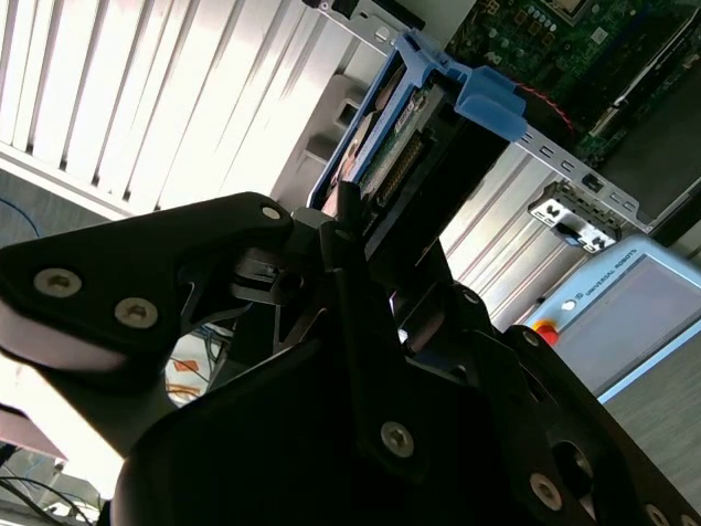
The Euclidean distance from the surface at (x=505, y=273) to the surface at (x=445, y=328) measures 0.52 meters.
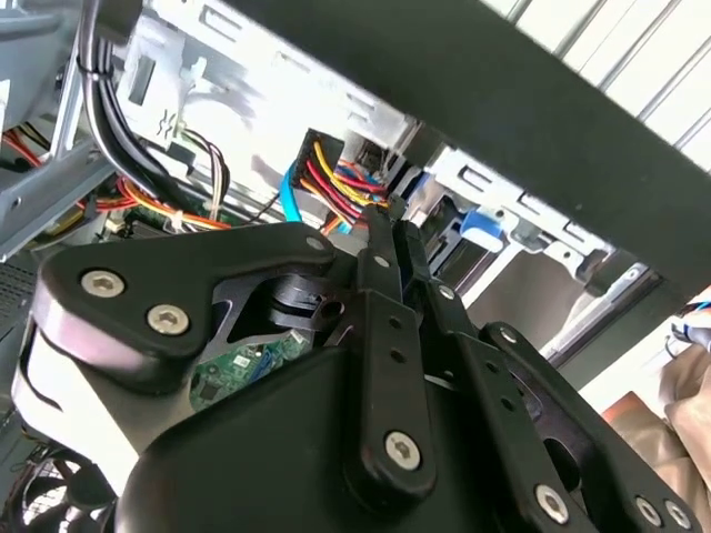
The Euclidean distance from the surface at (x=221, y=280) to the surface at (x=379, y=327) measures 0.03 meters.
